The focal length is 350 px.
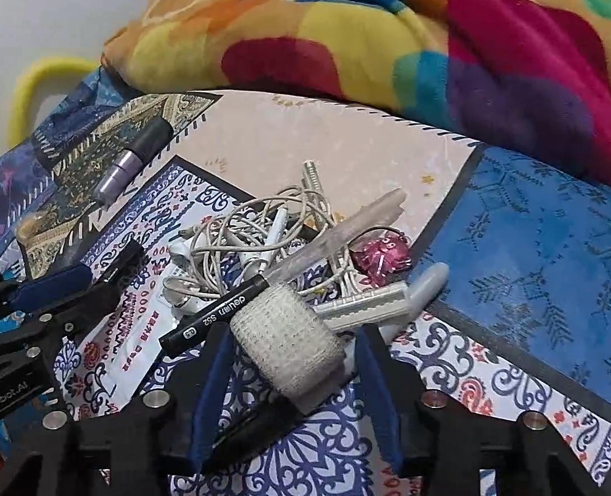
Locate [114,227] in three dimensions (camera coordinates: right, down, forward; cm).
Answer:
(-13.9, -1.5, 22.6)

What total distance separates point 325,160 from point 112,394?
18.0cm

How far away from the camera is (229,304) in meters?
0.130

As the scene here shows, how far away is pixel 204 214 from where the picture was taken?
0.671ft

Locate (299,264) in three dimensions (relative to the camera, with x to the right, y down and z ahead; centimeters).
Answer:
(-0.3, 0.8, 15.8)

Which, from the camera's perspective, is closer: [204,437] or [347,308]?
[204,437]

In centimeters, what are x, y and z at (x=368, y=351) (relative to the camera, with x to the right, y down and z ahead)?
(2.0, 3.2, 10.4)

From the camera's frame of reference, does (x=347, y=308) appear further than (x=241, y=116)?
No

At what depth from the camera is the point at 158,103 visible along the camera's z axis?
1.096 feet

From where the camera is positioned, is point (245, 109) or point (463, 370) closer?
point (463, 370)

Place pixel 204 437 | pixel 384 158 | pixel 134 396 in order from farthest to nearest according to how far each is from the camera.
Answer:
1. pixel 384 158
2. pixel 134 396
3. pixel 204 437

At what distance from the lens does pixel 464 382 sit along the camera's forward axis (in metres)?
0.117

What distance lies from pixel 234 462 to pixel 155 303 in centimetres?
9.4

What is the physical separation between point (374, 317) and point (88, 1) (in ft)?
4.541

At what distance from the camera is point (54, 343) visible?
0.407 ft

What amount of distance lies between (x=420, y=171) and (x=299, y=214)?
0.071m

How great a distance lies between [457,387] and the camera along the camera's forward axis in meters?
0.117

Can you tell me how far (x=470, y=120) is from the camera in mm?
221

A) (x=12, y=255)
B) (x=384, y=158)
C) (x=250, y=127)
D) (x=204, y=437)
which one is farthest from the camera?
(x=12, y=255)

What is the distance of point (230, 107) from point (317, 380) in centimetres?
23.9

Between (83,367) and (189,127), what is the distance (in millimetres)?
206

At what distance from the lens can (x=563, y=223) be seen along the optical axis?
0.457ft

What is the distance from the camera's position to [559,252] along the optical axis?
0.133m
